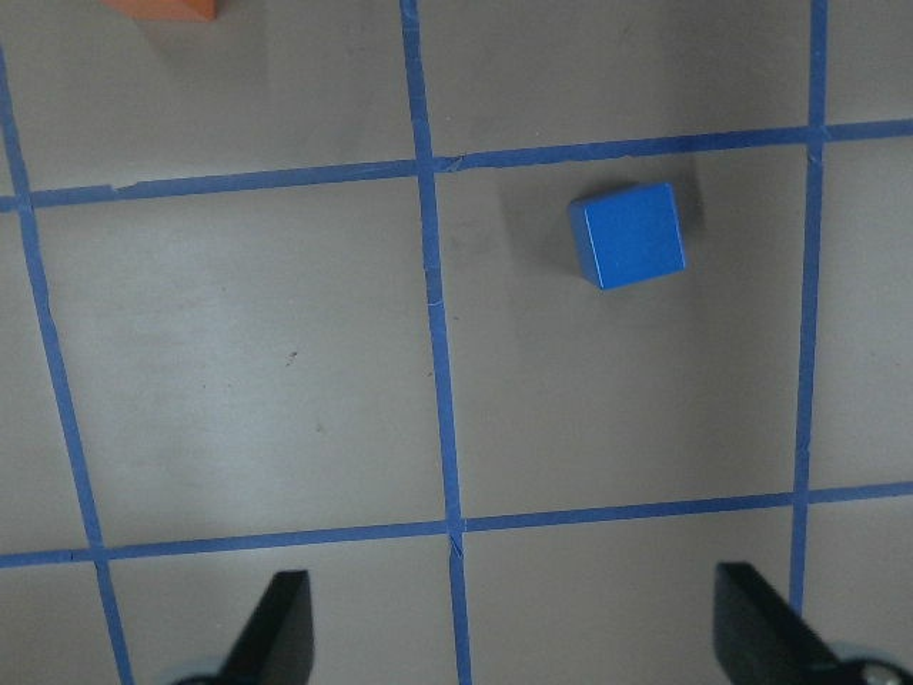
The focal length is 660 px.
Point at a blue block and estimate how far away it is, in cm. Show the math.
Location: (625, 231)
Edges: (576, 248), (678, 225)
Size in pixels = sqrt((678 - 576)**2 + (248 - 225)**2) = 105 px
Physical size ~ 5.9 cm
Distance = focal length * physical size / size in pixels = 660 * 5.9 / 105 = 37.1 cm
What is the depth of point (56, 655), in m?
0.474
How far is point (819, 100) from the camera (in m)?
0.395
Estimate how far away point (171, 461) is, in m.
0.442
